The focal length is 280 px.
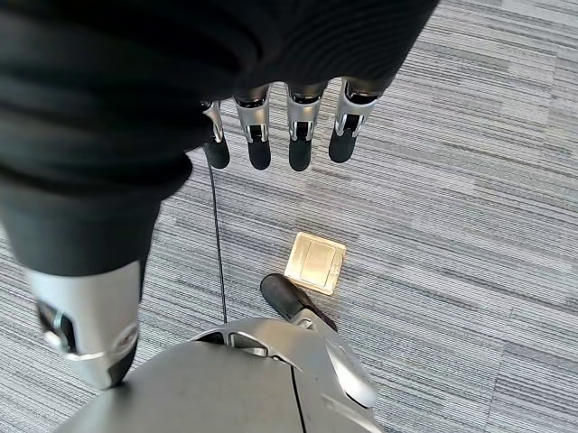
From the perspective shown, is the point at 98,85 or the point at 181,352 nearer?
the point at 98,85

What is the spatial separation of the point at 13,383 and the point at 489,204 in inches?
43.89

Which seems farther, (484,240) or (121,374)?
(484,240)

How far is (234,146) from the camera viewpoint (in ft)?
2.133

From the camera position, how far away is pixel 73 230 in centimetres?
4.8

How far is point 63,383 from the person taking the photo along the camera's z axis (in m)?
0.640

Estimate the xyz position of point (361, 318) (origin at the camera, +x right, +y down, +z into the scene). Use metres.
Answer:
(0.180, 0.183, 0.591)

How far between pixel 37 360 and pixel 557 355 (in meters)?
1.093

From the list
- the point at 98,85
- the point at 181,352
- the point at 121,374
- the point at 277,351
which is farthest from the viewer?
the point at 277,351

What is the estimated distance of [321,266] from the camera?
1.986ft

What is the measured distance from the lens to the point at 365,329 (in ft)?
1.933

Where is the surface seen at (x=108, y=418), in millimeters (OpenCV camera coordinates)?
(-37, 42, 65)

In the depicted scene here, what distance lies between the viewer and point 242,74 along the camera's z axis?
6.1 centimetres

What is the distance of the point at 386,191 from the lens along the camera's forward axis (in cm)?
60.1

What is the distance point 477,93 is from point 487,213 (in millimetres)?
254

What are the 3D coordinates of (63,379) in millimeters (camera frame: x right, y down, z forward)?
(-473, 334, 641)

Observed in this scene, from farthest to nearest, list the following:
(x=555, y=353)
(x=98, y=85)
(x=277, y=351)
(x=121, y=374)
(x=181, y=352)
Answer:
1. (x=555, y=353)
2. (x=277, y=351)
3. (x=181, y=352)
4. (x=121, y=374)
5. (x=98, y=85)

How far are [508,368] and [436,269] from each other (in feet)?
0.745

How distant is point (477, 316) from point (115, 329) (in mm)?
673

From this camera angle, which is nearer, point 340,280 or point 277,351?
point 277,351

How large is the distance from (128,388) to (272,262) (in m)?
0.539

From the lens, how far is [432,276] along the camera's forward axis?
57.7 cm

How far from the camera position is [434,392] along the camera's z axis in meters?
0.564
